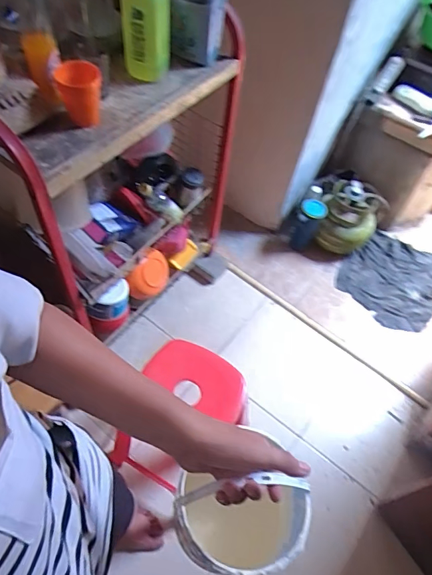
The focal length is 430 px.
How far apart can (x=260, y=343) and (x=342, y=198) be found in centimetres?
71.6

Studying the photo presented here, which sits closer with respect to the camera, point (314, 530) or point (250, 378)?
point (314, 530)

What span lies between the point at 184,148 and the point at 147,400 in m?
1.194

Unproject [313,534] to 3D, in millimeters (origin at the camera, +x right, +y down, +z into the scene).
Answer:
(296, 750, 1303)

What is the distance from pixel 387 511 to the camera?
1298mm

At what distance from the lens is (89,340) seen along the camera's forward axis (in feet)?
1.538

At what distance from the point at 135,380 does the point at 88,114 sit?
2.297 ft

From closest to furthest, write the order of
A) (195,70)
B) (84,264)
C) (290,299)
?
(195,70)
(84,264)
(290,299)

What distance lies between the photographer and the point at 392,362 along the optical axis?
1.646 metres

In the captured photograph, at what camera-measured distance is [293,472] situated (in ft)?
1.424

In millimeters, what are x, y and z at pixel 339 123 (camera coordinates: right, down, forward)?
(514, -683, 1787)

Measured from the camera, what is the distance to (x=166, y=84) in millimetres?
1061

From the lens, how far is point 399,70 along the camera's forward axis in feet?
5.772

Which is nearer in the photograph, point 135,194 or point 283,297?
point 135,194

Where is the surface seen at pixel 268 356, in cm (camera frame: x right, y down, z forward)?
(20.9, 27.5, 169.5)

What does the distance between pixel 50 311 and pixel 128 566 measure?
3.547 feet

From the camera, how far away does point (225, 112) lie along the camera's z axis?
4.262 ft

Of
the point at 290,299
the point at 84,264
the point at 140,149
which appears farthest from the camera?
the point at 290,299

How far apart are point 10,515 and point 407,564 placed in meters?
1.406

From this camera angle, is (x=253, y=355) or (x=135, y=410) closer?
(x=135, y=410)

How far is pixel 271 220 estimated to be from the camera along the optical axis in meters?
2.078

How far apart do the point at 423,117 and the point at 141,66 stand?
1.222 m

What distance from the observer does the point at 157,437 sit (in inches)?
17.68
